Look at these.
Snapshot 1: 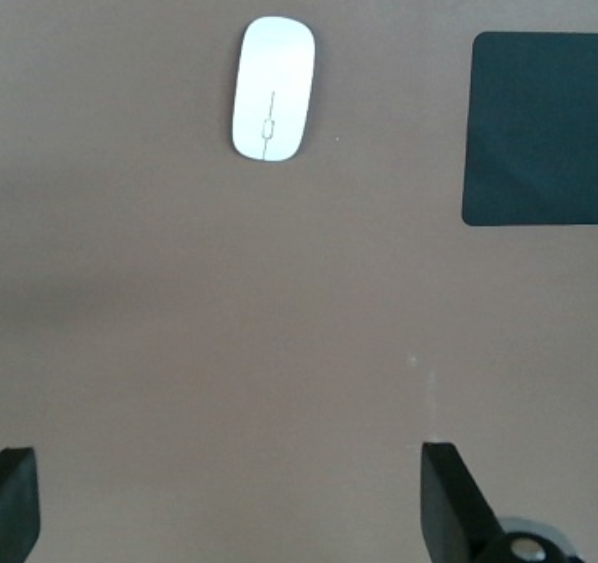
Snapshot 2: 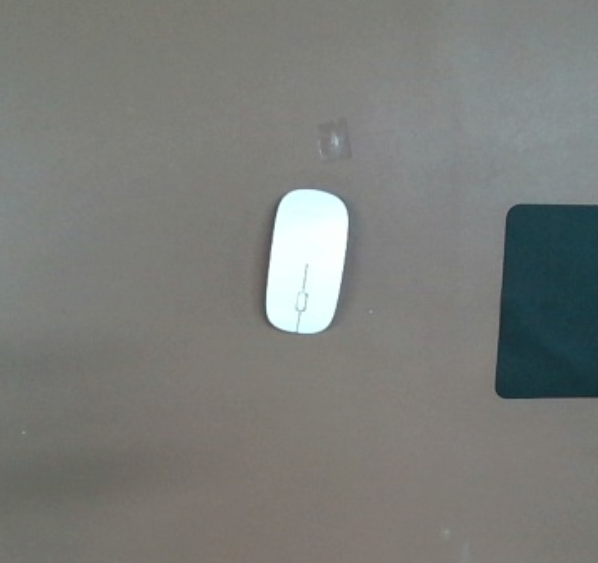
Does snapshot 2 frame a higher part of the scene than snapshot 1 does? Yes
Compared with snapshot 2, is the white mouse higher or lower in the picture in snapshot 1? Higher
